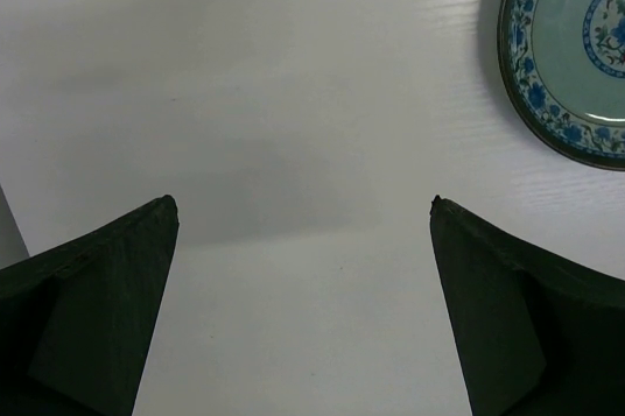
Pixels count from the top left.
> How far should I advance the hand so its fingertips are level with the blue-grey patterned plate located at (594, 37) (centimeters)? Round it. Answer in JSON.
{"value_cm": 11}
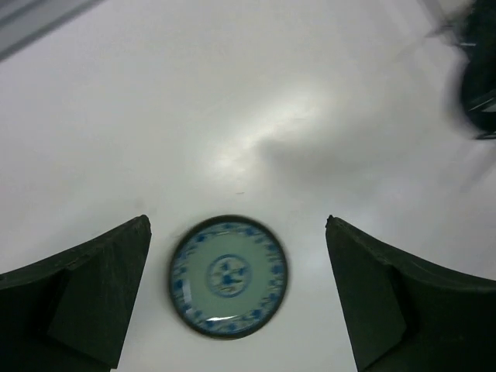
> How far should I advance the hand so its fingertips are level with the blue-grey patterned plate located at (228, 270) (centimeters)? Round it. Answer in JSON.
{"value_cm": 8}
